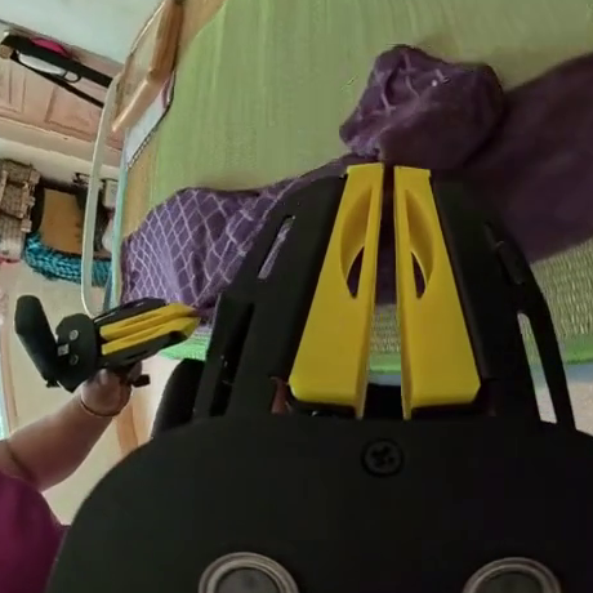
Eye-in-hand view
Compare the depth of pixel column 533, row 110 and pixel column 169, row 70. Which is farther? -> pixel column 169, row 70
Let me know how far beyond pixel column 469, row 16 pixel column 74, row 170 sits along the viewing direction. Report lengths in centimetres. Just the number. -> 229.9
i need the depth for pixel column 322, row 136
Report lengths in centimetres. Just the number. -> 47.3
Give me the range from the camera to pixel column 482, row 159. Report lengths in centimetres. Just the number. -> 29.0
